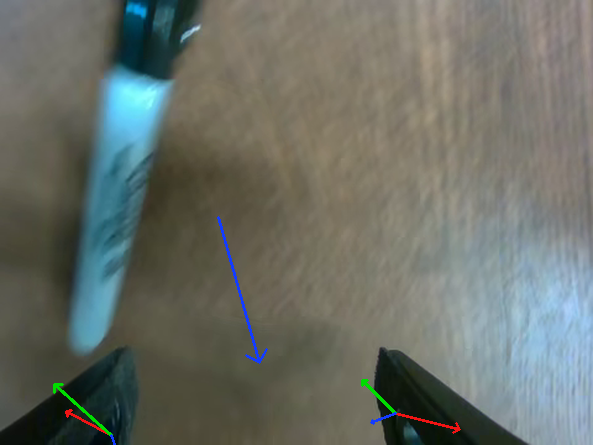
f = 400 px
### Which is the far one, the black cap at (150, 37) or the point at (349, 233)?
point at (349, 233)

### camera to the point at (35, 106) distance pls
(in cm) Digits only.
8.7

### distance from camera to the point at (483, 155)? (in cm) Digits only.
10.1

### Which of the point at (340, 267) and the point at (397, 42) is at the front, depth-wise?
point at (397, 42)

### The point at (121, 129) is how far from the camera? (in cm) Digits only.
8.4

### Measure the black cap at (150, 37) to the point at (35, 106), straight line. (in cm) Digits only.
3.4

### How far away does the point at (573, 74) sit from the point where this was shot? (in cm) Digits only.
9.3

